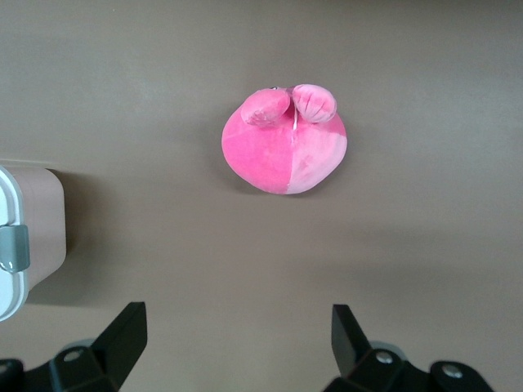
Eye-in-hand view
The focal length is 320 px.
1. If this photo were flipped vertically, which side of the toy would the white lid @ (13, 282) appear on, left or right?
Left
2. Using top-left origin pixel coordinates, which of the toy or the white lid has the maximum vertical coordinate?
The white lid
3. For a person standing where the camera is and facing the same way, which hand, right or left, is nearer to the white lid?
Left
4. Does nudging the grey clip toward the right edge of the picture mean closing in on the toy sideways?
Yes
